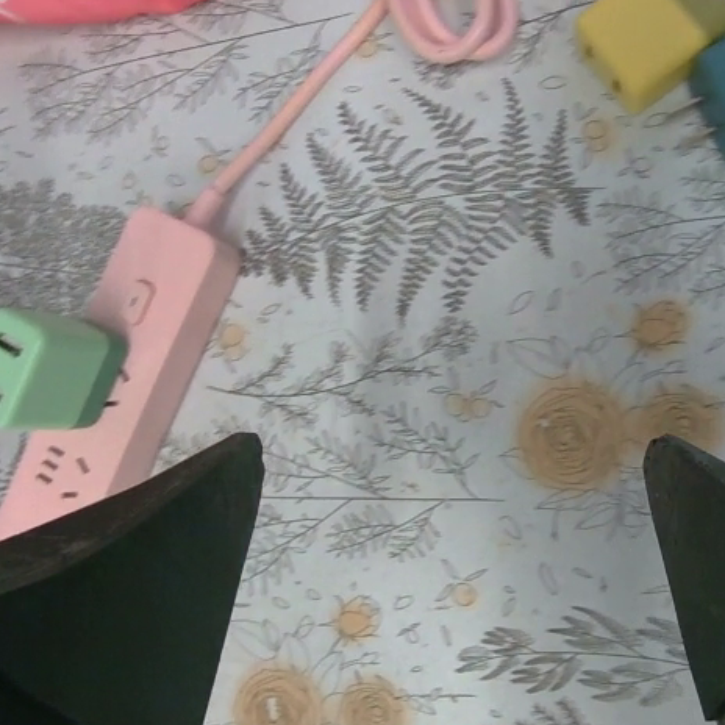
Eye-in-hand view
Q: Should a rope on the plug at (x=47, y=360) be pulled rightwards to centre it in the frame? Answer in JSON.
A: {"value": "yes"}
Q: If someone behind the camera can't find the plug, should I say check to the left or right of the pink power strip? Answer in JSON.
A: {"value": "left"}
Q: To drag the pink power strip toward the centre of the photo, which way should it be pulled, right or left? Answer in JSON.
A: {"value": "right"}
